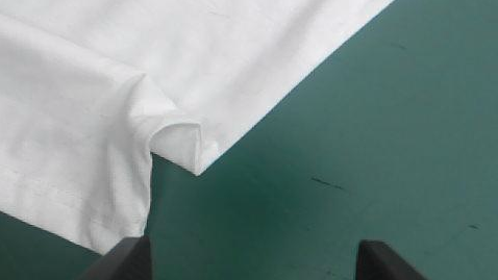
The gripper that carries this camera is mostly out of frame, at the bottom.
- Quick one: gripper-relative move to the T-shirt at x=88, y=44, all three components?
- Shift 3.3 in left, 1.0 in up and 6.2 in forward.
